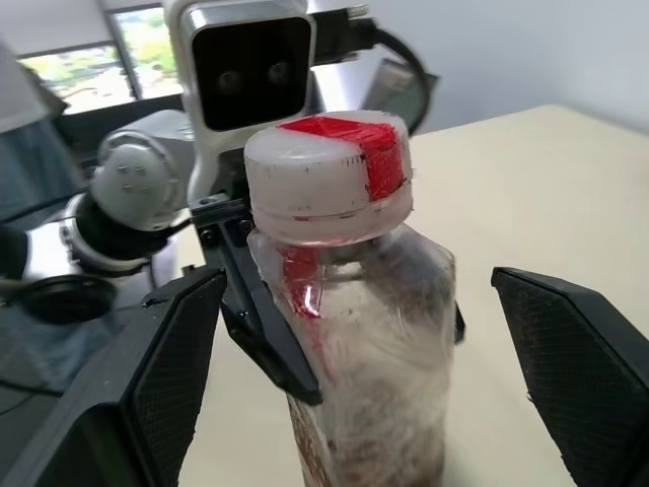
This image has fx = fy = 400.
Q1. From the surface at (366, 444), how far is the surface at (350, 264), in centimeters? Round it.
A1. Approx. 8 cm

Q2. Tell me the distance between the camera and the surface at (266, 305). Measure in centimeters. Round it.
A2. Approx. 12 cm

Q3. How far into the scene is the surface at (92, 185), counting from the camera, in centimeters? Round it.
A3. Approx. 23 cm

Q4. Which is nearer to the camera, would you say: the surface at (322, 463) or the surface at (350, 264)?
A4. The surface at (350, 264)

